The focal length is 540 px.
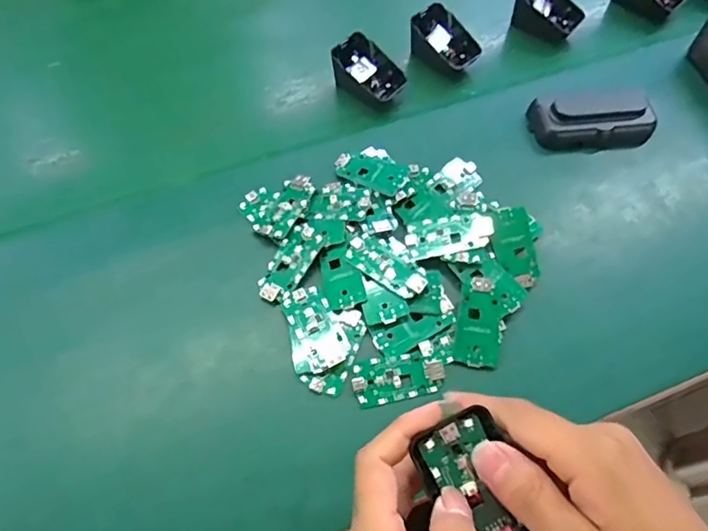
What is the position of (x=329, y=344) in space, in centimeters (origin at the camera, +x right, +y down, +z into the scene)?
(-1.7, 5.6, 38.4)

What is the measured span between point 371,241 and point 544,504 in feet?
0.75

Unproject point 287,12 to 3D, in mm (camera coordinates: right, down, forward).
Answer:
(-100, -381, 813)

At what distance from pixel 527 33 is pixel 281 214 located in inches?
13.42

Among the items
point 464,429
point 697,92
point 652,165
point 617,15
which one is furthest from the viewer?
point 617,15

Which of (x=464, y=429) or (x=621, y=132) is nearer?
(x=464, y=429)

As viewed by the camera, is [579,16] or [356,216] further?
[579,16]

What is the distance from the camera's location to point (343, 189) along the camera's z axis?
17.32 inches

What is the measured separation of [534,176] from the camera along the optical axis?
0.48 m

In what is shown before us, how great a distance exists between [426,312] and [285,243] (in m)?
0.12

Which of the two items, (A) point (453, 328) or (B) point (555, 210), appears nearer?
(A) point (453, 328)

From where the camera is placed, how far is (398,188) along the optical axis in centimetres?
43.7

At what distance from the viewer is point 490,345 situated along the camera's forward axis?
1.278ft

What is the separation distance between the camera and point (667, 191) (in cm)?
46.1

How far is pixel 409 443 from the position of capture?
250mm

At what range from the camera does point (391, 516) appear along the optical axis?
0.23 m

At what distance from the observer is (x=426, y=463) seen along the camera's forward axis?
0.26 metres

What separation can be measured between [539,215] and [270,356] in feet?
0.89

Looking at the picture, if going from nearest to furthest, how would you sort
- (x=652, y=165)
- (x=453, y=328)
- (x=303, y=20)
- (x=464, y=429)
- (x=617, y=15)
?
(x=464, y=429), (x=453, y=328), (x=652, y=165), (x=617, y=15), (x=303, y=20)

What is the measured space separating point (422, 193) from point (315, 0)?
53.2 centimetres

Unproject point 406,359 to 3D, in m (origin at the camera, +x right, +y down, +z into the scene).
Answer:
(0.038, 0.067, 0.385)

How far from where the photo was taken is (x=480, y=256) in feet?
1.35

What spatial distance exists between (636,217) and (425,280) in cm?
19.2
